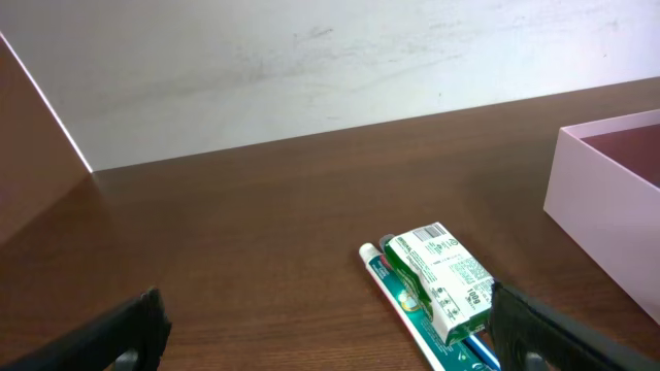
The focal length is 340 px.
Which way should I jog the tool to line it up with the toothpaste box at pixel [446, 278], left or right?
right
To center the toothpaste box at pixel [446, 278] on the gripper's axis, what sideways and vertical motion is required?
0.084 m right, then 0.095 m down
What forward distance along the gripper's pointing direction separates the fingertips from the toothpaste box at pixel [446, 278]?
approx. 0.118 m
